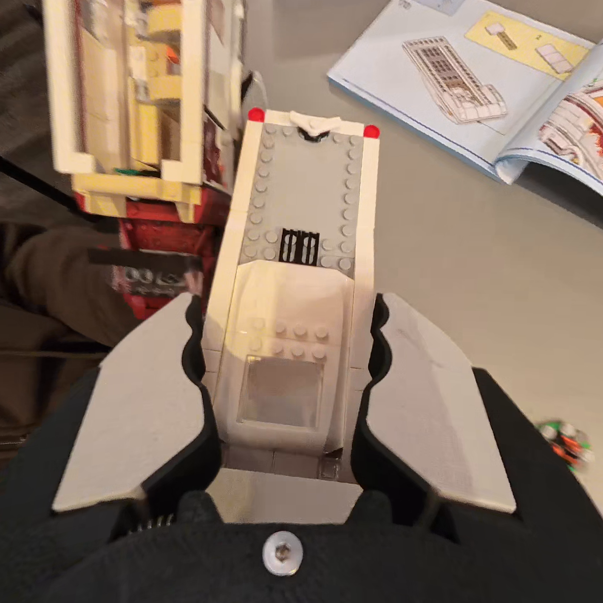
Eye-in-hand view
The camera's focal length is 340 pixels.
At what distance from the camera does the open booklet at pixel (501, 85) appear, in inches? 11.8 in.
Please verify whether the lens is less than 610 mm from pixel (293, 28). Yes.
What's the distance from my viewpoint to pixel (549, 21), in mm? 307 mm.
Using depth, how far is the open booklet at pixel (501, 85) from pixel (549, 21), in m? 0.070 m.
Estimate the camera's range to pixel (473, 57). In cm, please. 31.2 cm.
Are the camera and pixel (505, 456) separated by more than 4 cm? Yes.
